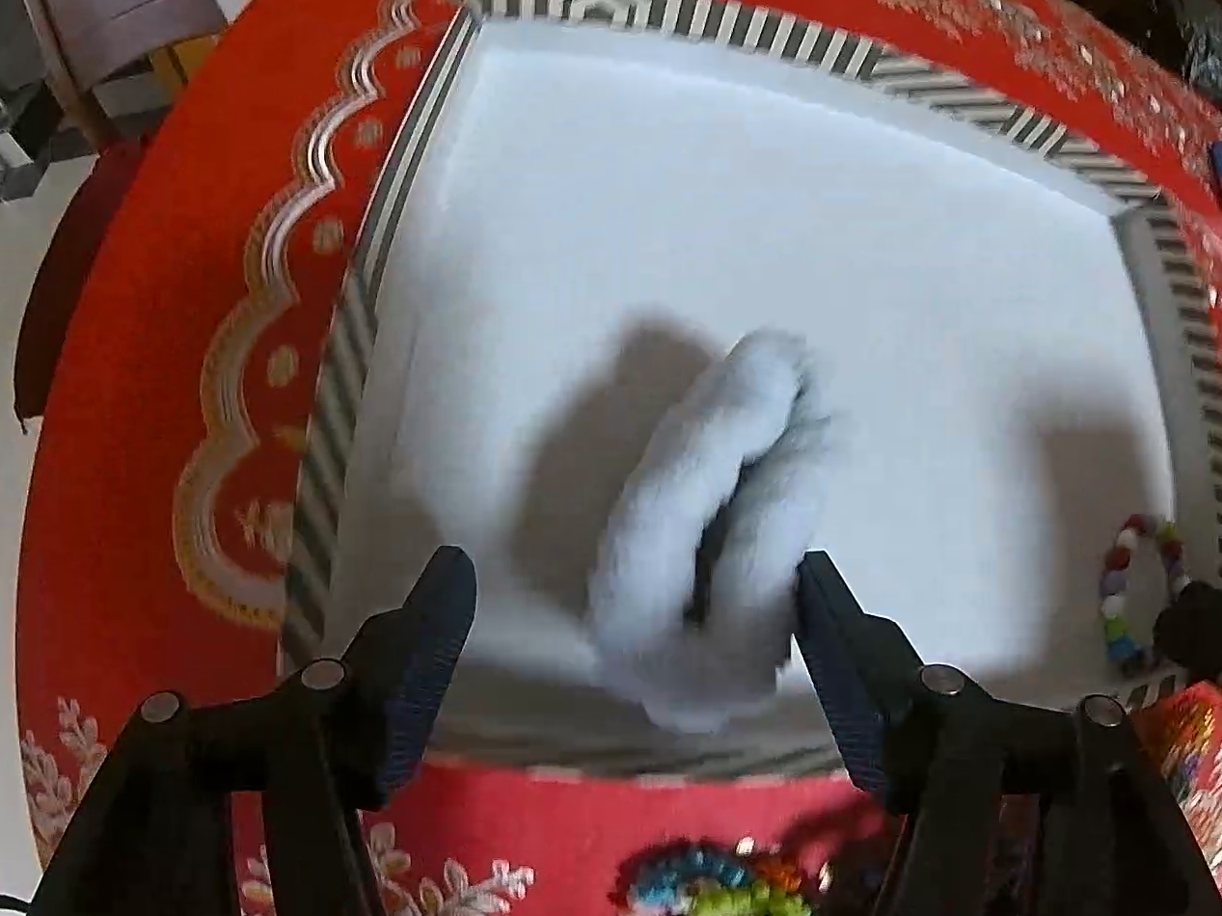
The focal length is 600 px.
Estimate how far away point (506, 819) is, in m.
0.123
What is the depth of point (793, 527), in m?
0.108
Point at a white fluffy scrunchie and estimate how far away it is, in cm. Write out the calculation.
Location: (730, 470)
Endpoints: (614, 506), (807, 548)
Size in the image = sqrt((807 - 614)**2 + (548 - 506)**2) = 198 px
True size ~ 3.8 cm
Distance from the camera = focal length * true size / size in the image = 600 * 3.8 / 198 = 11.5 cm
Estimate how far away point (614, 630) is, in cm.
10.3
